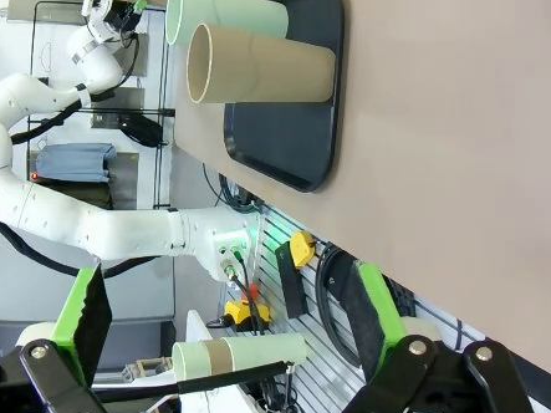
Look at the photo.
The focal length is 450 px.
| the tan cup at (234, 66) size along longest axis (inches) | 6.6 |
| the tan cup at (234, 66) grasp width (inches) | 2.8 |
